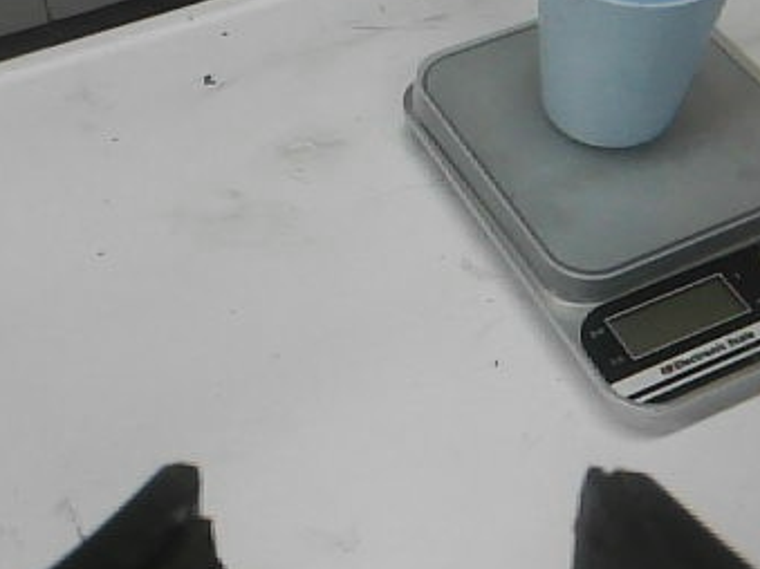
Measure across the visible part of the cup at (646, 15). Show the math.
Real size ≈ 6.5 cm
Opposite edges: (539, 15), (716, 15)
Size in the image = 716 - 539 = 177 px
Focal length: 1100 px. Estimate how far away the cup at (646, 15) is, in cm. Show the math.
Distance = focal length * real size / size in the image = 1100 * 6.5 / 177 = 40.4 cm
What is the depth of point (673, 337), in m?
0.417
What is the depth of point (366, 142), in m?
0.514
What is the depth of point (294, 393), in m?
0.428
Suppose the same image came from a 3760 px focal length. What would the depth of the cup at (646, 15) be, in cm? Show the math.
Distance = focal length * real size / size in the image = 3760 * 6.5 / 177 = 138.1 cm
